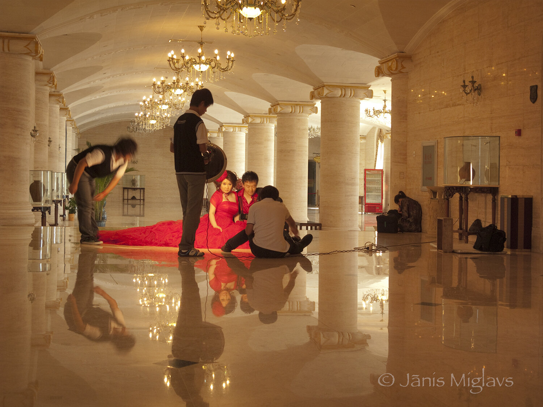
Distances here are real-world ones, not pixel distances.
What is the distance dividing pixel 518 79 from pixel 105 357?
8.12m

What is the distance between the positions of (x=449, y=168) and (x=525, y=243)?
2203 millimetres

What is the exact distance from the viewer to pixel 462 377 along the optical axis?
92.3 inches

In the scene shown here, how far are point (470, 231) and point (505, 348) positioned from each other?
645 cm

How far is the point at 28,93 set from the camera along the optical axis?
1134 centimetres

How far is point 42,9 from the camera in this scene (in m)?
10.3

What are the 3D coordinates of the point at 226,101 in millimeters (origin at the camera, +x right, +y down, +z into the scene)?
(-1908, -4338, 22828)

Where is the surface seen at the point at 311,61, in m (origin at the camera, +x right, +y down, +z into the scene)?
(1.10, -3.90, 14.79)

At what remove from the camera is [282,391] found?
2.16 metres

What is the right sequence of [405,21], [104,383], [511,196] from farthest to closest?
[405,21] > [511,196] > [104,383]

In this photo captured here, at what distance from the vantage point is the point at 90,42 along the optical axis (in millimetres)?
13625

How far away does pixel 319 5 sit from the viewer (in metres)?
11.5

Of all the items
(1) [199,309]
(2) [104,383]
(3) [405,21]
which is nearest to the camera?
(2) [104,383]

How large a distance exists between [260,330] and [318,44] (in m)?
11.6

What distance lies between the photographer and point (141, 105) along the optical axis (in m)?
21.3

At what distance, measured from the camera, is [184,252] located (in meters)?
6.16

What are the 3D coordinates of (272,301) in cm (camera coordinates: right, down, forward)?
(1, 70, 385)

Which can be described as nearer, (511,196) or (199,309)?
(199,309)

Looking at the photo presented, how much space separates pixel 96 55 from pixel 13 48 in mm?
4604

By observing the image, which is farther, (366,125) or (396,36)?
(366,125)

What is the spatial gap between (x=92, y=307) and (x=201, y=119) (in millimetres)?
3043

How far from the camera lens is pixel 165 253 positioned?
21.5 ft
